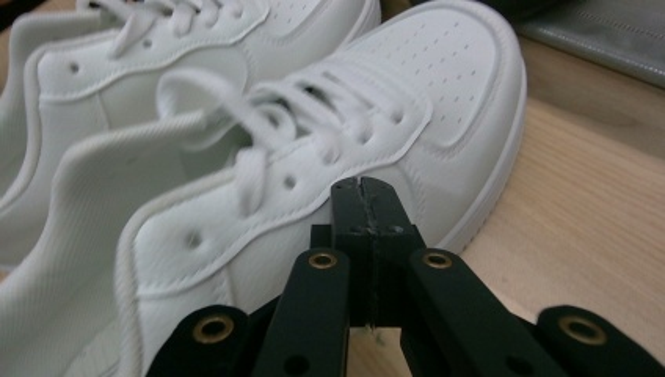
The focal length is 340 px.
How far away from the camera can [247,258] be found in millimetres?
89

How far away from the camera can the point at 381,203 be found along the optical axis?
9.0 cm

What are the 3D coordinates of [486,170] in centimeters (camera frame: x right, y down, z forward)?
(6.2, -0.7, 13.5)

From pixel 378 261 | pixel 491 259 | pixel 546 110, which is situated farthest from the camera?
pixel 546 110

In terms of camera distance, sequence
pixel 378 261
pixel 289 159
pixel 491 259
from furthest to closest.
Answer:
pixel 491 259 → pixel 289 159 → pixel 378 261

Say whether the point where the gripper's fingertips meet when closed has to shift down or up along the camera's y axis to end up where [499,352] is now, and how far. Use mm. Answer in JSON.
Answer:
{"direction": "down", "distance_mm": 17}

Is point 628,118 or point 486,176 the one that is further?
point 628,118

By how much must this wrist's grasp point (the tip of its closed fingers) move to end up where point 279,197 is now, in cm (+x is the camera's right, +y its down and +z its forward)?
(-2.3, -0.4, -1.8)

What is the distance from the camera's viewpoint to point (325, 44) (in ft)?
0.65

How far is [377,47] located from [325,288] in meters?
0.13

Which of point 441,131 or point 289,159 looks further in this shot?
point 441,131

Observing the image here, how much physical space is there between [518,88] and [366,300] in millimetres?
111

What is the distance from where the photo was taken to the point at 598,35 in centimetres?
19.4

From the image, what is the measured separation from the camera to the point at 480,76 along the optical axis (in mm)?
133

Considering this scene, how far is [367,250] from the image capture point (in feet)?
0.26

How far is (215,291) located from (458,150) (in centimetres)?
9.3

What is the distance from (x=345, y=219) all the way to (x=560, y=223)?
0.13 m

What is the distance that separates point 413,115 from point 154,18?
132 millimetres

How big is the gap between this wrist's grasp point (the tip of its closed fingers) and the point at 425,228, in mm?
29

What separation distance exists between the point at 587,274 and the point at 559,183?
45 mm

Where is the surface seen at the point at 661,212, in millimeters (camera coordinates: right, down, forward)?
(146, 11, 150)

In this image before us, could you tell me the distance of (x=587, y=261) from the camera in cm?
14.9

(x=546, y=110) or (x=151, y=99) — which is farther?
(x=546, y=110)

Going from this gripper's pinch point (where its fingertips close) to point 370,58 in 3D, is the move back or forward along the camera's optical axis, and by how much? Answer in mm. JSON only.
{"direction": "forward", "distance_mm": 36}

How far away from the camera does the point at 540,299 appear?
14.6cm

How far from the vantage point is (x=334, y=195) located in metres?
0.09

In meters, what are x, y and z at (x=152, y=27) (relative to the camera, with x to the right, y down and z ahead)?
(-0.083, -0.075, 0.158)
